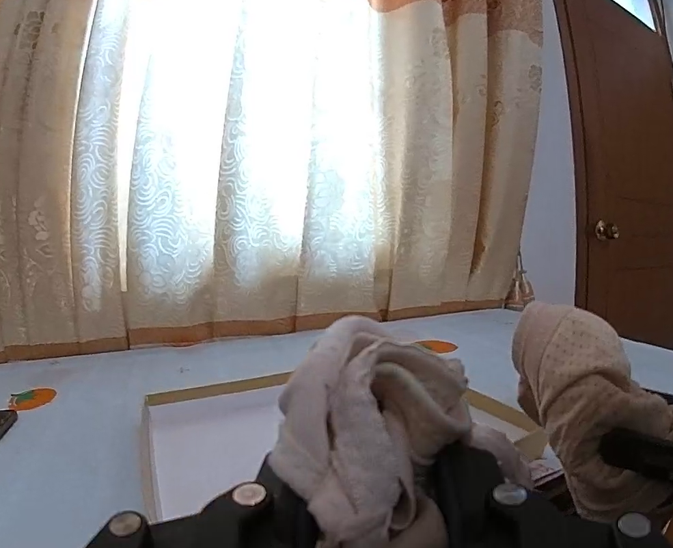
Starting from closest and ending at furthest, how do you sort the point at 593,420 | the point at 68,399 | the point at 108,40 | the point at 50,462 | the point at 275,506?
1. the point at 275,506
2. the point at 593,420
3. the point at 50,462
4. the point at 68,399
5. the point at 108,40

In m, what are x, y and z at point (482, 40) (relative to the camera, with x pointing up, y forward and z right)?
(0.508, 0.759, 0.297)

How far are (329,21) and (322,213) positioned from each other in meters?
0.37

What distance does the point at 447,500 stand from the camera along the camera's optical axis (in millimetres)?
74

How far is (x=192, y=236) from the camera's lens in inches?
26.15

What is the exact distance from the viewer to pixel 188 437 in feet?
1.16

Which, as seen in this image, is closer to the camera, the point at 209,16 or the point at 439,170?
the point at 209,16

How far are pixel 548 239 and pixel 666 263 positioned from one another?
2.354 feet

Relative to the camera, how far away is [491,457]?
0.08m

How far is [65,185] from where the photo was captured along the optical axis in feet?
1.88

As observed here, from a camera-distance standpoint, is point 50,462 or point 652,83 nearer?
point 50,462

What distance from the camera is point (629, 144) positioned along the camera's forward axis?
1.09 m

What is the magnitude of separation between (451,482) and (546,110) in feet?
3.76

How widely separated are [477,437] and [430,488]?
18 millimetres

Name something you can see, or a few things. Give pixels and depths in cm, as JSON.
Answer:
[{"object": "patterned curtain", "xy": [229, 116], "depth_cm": 64.4}, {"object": "brown door", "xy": [626, 150], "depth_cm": 108.3}, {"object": "bunched pale pink-grey underwear", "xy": [373, 410], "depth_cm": 8.6}]

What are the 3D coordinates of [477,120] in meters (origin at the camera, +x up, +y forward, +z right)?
(0.321, 0.785, 0.282)

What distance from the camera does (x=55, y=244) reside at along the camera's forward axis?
58.4 centimetres

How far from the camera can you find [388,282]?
80.5 cm
